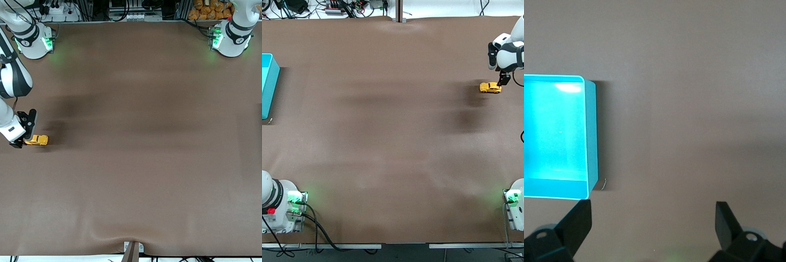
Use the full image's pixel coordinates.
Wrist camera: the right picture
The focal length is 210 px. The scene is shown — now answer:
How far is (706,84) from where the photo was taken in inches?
23.17

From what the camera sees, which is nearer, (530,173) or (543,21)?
(543,21)

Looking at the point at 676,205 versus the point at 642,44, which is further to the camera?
the point at 676,205

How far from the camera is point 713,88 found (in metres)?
0.589

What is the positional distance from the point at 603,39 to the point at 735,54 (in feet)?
1.206

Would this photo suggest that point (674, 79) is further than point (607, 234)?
No

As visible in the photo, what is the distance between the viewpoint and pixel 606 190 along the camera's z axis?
66.6 centimetres

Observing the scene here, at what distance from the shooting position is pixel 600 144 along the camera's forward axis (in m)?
0.643

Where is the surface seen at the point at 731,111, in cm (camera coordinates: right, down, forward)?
(22.0, -5.7, 59.5)

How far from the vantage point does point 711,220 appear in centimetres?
65.4

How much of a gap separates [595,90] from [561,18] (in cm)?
21.2

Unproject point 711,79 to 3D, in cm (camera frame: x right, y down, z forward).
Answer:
(15.7, -14.4, 58.5)

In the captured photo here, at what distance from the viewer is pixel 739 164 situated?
2.027 ft

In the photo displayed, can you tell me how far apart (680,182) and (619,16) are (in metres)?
0.501

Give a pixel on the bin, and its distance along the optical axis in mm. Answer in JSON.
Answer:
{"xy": [591, 136], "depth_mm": 589}

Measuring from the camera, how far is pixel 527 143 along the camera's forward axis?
660 millimetres

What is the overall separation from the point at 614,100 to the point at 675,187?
12.59 inches

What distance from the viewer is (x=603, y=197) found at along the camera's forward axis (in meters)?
0.671
